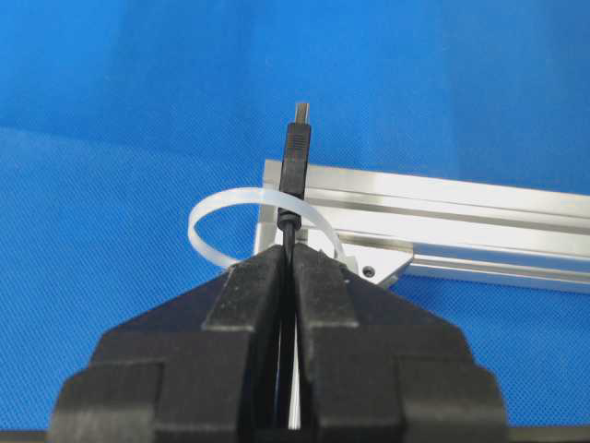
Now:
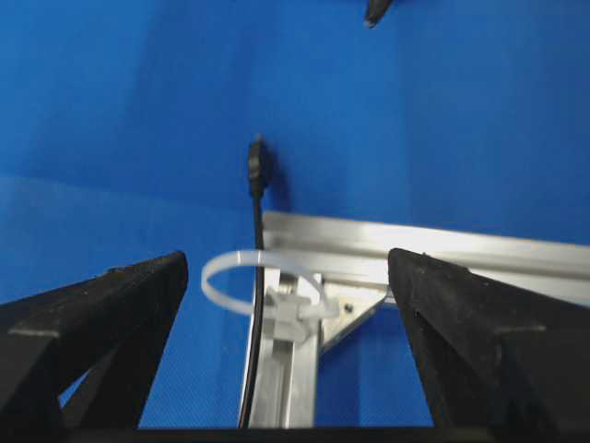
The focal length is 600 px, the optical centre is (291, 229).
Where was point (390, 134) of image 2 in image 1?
[415, 83]
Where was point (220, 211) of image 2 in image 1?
[221, 165]
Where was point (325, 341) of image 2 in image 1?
hidden
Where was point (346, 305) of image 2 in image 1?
[365, 269]
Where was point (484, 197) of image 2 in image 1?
[524, 155]
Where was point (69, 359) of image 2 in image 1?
on the gripper
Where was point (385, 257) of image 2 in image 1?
[413, 214]
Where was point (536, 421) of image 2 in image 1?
on the gripper
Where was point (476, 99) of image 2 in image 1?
[512, 47]
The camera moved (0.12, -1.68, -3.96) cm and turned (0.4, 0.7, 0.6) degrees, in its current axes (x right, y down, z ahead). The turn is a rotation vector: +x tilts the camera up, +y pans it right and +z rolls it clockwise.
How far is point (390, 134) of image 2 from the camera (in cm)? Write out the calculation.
Match in image 1: (415, 83)
Lens distortion: small
Without the rotation = (415, 83) rotated by (-0.4, -0.7, -0.6) degrees = (406, 87)
Shift in y = 87 - 134 = -47 px
Pixels from centre = 87 - 229 = -142 px
Depth = (focal length * move down - pixels from centre * move ahead) / shift = (600 * (-1.68) - (-142) * (-3.96)) / (-47) = (-1008 - 562.32) / (-47) = -1570.32 / (-47) = 33.4 cm
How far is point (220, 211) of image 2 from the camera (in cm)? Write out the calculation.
Match in image 1: (221, 165)
Lens distortion: small
Without the rotation = (221, 165) rotated by (-0.4, -0.7, -0.6) degrees = (213, 170)
Shift in y = 170 - 211 = -41 px
Pixels from centre = 170 - 229 = -59 px
Depth = (focal length * move down - pixels from centre * move ahead) / shift = (600 * (-1.68) - (-59) * (-3.96)) / (-41) = (-1008 - 233.64) / (-41) = -1241.64 / (-41) = 30.3 cm
